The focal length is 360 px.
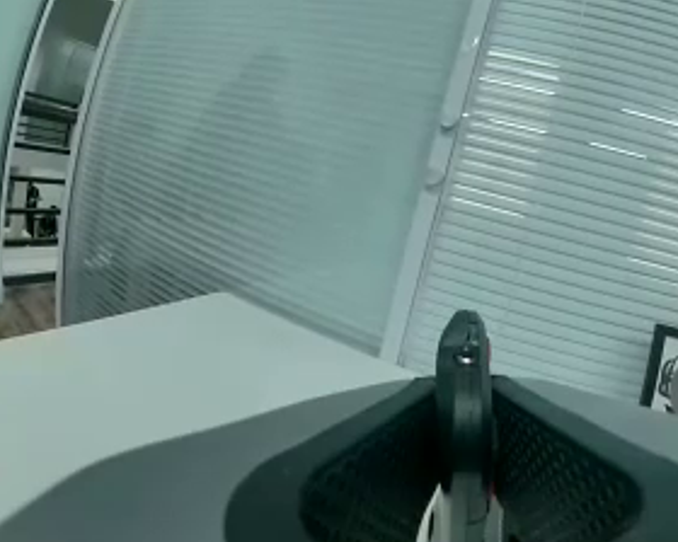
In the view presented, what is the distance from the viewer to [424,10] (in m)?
0.53

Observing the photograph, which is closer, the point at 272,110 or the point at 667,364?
the point at 667,364

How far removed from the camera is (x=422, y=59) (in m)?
0.55

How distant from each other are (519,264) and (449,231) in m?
0.13

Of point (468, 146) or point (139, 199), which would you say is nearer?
point (468, 146)

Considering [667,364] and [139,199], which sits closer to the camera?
[667,364]

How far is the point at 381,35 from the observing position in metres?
0.58

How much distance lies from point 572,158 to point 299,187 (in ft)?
1.62

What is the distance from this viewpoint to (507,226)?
53.5cm

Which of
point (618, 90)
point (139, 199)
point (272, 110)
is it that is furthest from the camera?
point (139, 199)

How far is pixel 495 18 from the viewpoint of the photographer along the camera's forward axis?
0.48 m

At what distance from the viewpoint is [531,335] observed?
0.55 m

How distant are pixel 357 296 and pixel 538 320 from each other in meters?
0.32

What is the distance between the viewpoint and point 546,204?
1.640ft

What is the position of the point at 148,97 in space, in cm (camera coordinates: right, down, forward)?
(-51.9, -41.9, 89.5)

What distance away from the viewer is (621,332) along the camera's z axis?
1.561 feet

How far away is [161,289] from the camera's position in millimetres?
940

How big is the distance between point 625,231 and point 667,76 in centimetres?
27.3

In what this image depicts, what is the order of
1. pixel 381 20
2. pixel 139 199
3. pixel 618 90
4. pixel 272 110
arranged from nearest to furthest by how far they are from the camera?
1. pixel 618 90
2. pixel 381 20
3. pixel 272 110
4. pixel 139 199

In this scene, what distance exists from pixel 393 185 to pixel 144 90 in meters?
0.76

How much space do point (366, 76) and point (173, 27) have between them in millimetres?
611

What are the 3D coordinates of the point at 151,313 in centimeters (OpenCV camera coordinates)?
(-32.2, 7.9, 64.8)

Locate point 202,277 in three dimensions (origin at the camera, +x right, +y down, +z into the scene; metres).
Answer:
(-0.308, 0.019, 0.858)
